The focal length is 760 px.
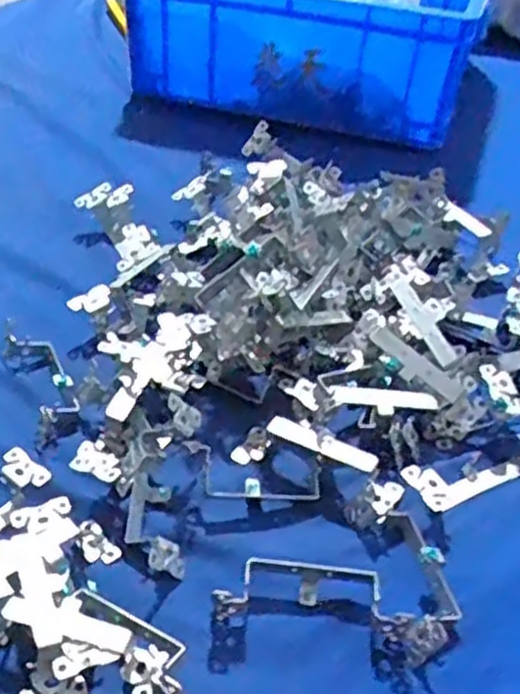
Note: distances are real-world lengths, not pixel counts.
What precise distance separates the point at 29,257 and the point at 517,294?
1.258 feet

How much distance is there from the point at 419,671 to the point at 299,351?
0.779 feet

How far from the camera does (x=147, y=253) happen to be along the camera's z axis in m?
0.592

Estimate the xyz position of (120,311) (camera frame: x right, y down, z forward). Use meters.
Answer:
(-0.101, -0.025, 0.554)

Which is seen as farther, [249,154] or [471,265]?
[249,154]

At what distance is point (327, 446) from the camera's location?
46.9cm

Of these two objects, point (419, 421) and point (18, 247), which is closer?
point (419, 421)

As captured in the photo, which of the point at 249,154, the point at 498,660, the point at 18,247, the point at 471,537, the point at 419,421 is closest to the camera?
the point at 498,660

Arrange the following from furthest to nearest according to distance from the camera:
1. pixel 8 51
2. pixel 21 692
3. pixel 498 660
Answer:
1. pixel 8 51
2. pixel 498 660
3. pixel 21 692

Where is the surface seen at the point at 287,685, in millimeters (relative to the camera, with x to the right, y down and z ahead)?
(15, 179, 384)

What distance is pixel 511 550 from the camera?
0.457 metres

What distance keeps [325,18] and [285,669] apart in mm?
578

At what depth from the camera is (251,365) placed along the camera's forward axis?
50.0 cm

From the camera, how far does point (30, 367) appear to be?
0.531 m

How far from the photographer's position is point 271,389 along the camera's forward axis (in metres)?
0.510

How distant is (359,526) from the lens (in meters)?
0.456

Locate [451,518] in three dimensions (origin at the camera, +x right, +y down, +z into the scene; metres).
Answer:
(0.117, 0.105, 0.463)

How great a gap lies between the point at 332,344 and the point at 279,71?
0.351m

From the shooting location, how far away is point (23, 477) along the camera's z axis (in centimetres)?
43.3

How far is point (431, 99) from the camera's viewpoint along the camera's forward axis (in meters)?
0.768

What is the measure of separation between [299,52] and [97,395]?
17.04 inches

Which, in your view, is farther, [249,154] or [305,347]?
[249,154]

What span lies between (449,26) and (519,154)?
228 mm
